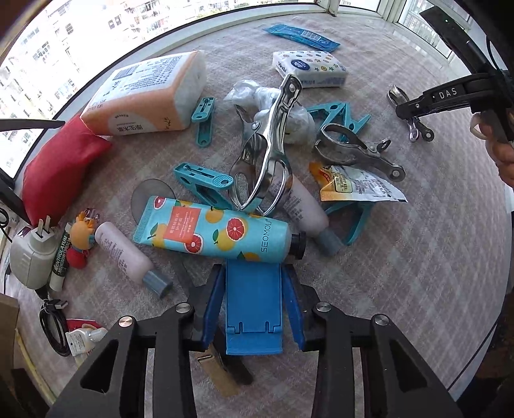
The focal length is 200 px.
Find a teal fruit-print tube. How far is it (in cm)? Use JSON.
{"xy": [212, 231], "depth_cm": 11.0}
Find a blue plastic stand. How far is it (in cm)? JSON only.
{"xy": [254, 305], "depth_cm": 10.6}
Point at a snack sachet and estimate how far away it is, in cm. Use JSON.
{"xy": [357, 186], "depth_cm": 10.9}
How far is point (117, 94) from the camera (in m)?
0.117
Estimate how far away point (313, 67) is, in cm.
15.4
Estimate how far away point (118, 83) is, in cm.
12.3
